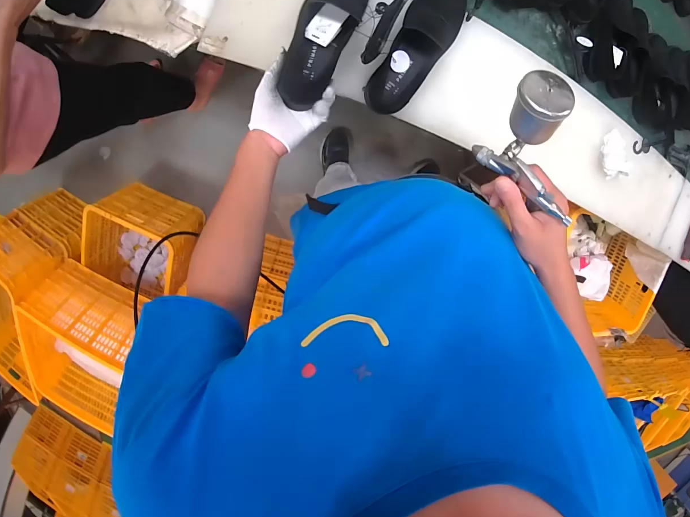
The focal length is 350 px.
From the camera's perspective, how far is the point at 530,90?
0.245 m

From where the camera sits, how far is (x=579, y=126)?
1.863ft

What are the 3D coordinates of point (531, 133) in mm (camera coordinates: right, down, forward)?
(179, -123, 290)

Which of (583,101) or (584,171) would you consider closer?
(583,101)

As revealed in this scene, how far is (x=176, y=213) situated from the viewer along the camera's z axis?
3.841 feet

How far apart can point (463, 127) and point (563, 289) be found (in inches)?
13.80

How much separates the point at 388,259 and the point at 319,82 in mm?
290

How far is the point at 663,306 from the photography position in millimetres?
911

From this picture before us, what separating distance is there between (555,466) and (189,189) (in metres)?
1.658

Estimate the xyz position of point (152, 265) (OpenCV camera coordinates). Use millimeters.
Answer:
(-788, 44, 1263)

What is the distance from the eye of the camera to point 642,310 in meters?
0.966

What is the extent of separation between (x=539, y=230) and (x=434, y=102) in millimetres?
331

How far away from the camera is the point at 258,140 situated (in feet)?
1.472

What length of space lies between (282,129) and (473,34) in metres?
0.372

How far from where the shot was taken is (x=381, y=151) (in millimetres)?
1285

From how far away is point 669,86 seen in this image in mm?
492

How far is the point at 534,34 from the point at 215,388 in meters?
0.777

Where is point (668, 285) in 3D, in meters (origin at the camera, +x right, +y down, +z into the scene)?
(1.164, 0.134, 0.869)

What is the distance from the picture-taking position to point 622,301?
3.520 ft
